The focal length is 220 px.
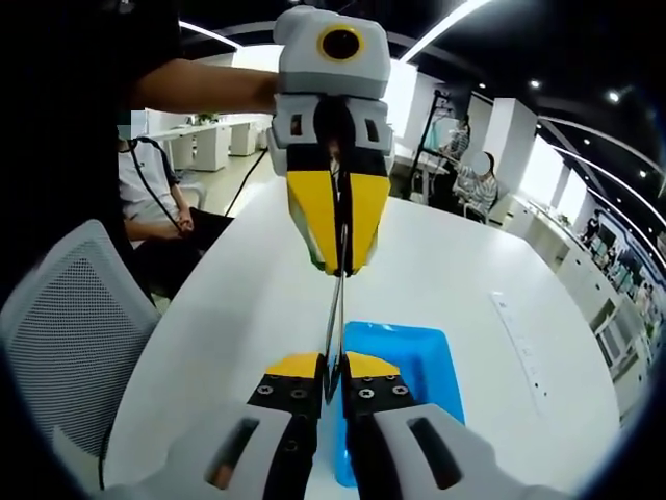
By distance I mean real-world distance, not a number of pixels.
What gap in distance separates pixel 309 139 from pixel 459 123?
6.642ft

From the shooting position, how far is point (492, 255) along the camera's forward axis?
1.812 ft

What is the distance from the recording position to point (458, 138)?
5.072 feet

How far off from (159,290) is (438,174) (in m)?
2.551

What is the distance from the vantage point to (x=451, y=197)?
84.91 inches

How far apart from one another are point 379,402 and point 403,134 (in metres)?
4.374

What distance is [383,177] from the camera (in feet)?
0.345

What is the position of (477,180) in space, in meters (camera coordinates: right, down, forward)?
(1.417, -0.739, 1.759)

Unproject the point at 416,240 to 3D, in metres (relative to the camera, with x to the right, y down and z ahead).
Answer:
(0.206, -0.038, 0.521)

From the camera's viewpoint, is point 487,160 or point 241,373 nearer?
point 241,373

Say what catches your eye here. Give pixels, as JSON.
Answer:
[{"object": "tweezers", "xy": [335, 302]}]

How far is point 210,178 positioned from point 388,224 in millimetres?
2923

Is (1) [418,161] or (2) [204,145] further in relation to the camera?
(2) [204,145]

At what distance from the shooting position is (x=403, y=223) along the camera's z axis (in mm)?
584

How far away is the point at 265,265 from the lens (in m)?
0.348

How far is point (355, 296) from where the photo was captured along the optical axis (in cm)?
32.9

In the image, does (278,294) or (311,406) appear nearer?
(311,406)

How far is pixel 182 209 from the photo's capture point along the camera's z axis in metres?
0.748
